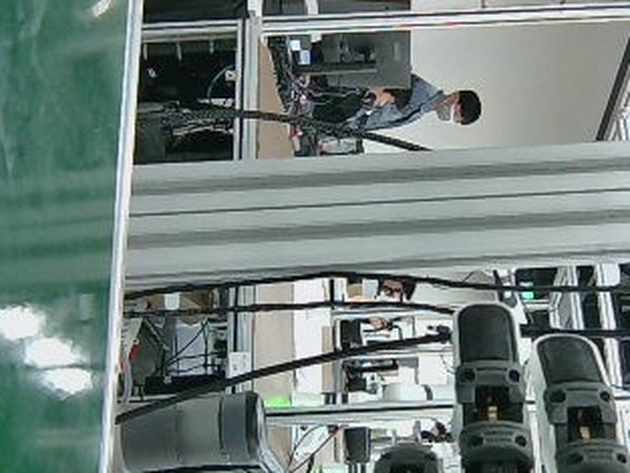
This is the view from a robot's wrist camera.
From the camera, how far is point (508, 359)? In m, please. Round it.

Depth: 0.23 metres.

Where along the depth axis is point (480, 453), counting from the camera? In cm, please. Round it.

The depth is 20 centimetres.

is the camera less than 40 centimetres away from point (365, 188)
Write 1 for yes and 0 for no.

0

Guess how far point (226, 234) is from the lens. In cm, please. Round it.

Approximately 52 centimetres.

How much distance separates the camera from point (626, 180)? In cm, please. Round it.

Looks like 50 centimetres.

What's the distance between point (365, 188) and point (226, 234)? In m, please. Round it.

Roughly 0.08 metres in a straight line.

